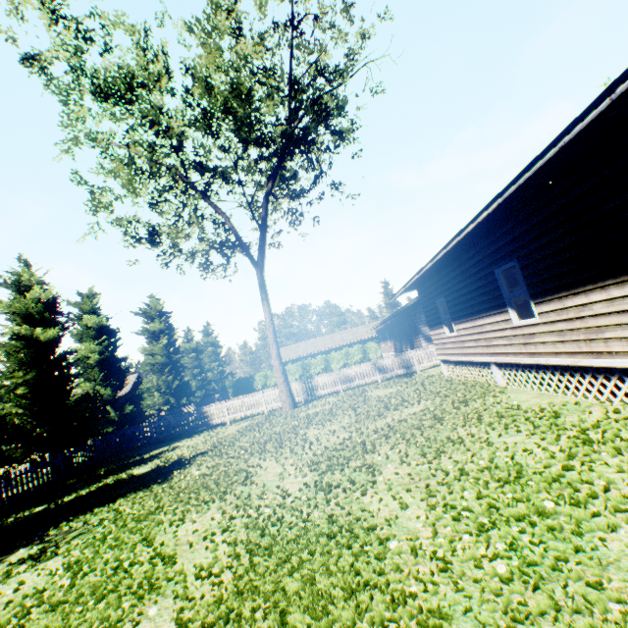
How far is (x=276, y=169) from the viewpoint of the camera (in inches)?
749

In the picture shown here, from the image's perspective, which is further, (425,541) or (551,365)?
(551,365)

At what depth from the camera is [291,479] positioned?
7020 millimetres

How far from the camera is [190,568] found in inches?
180

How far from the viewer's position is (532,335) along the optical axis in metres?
7.82

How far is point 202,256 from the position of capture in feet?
67.9

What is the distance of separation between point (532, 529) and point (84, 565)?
7.06 meters

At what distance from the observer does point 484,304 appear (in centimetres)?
969

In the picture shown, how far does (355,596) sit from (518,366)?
805 centimetres

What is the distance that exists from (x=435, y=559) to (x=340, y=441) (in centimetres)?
564

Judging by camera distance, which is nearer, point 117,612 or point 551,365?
point 117,612

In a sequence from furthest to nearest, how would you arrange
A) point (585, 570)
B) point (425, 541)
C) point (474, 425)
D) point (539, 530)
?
point (474, 425), point (425, 541), point (539, 530), point (585, 570)

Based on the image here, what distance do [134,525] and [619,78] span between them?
10.3m

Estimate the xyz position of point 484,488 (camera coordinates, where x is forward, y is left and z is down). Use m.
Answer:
(4.50, -2.44, 2.50)

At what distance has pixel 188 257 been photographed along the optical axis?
1834cm

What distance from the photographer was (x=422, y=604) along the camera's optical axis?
9.55 feet

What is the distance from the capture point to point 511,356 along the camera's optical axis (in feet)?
29.5

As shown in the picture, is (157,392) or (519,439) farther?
(157,392)

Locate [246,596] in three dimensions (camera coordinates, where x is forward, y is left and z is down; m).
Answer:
(3.58, 0.77, 3.22)

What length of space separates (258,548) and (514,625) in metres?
3.26

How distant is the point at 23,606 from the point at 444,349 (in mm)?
14227

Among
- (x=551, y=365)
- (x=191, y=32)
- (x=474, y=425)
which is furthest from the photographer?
(x=191, y=32)

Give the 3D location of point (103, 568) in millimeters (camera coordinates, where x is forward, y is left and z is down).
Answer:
(5145, 3448, 4172)
